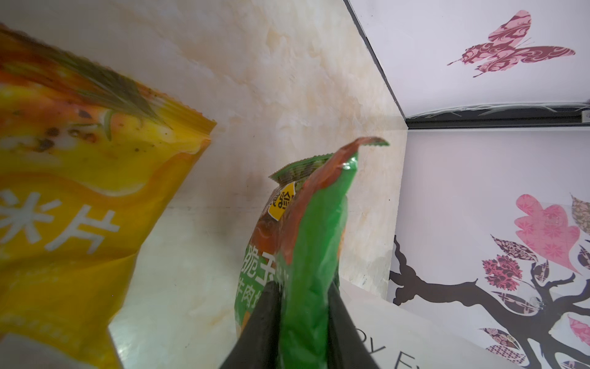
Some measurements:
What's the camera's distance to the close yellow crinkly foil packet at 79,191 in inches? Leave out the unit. 3.0
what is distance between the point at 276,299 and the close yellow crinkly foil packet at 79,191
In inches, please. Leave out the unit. 3.2
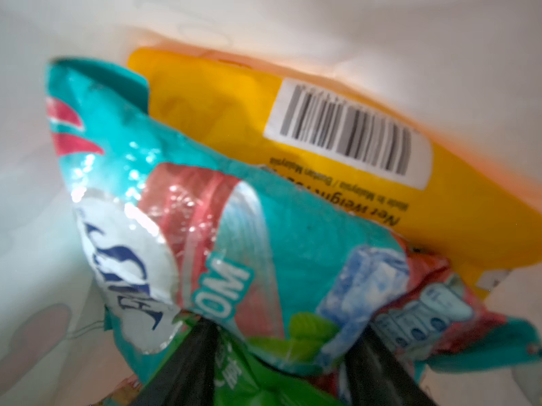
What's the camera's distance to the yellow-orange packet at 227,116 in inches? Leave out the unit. 2.3
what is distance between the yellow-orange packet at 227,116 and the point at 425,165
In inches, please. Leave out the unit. 2.1
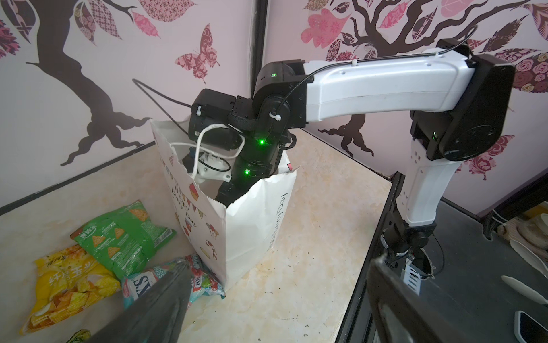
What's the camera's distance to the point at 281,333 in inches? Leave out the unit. 15.0
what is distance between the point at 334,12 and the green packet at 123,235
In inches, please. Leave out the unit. 32.4
